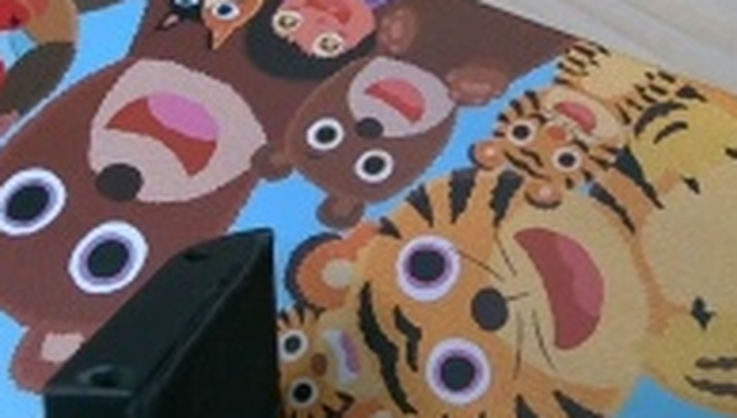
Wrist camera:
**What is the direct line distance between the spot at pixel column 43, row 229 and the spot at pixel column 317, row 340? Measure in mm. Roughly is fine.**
41 mm

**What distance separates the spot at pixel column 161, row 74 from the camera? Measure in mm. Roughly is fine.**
129 mm

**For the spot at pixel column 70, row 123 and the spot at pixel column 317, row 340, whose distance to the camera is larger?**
The spot at pixel column 70, row 123

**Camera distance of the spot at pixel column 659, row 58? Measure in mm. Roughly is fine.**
153 mm

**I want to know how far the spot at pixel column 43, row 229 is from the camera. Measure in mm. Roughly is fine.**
113 mm

